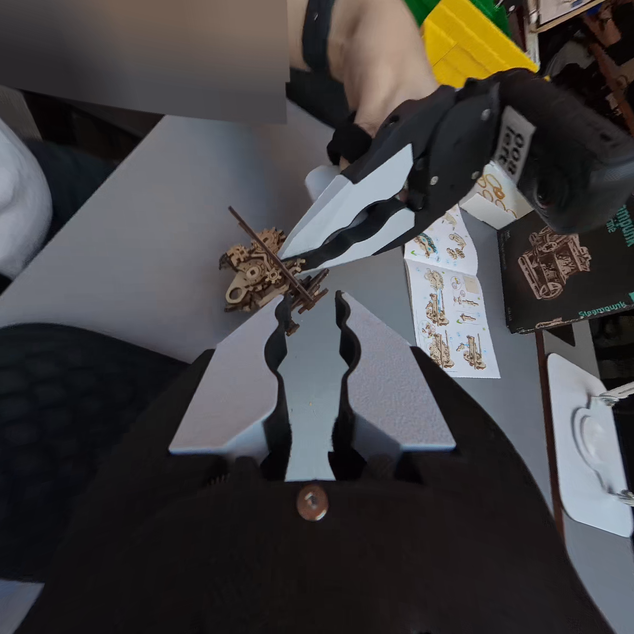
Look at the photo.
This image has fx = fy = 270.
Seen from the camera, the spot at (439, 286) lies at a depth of 360mm.
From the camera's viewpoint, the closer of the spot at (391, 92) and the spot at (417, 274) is the spot at (391, 92).
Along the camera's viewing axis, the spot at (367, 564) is 43mm out.
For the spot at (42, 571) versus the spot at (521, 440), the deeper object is the spot at (521, 440).
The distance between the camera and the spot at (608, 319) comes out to 2194mm.
